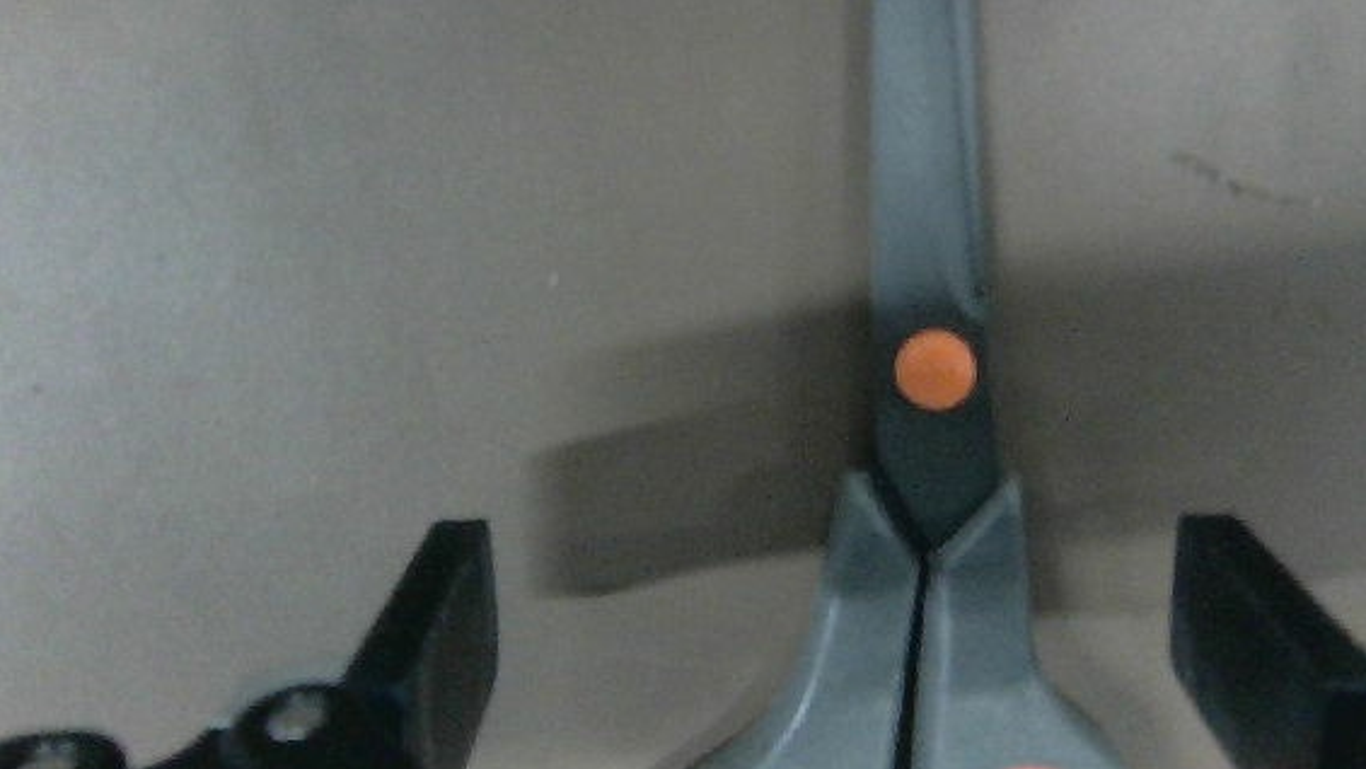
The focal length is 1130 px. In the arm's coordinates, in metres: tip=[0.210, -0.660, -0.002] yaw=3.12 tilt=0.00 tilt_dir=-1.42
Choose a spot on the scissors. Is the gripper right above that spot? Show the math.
Scissors: pixel (917, 712)
Spot straight below the gripper: (833, 536)
Error right in the picture ≈ 0.010 m
Error up in the picture ≈ -0.019 m
Picture right, in the arm's axes = (cos(yaw), sin(yaw)) = (cos(3.12), sin(3.12)) = (-1.000, 0.022)
Picture up, in the arm's axes = (-sin(yaw), cos(yaw)) = (-0.022, -1.000)
Move = error right × picture right + error up × picture up = 0.010 × (-1.000, 0.022) + (-0.019) × (-0.022, -1.000) = (-0.010, 0.019) m
Target = tip + move = (0.210, -0.660) + (-0.010, 0.019) = (0.200, -0.641) m
Distance to move = √((-0.010)² + 0.019²) = 0.021 m
Lined up (within 0.02 m)? 0.021 ≥ 0.02, so no
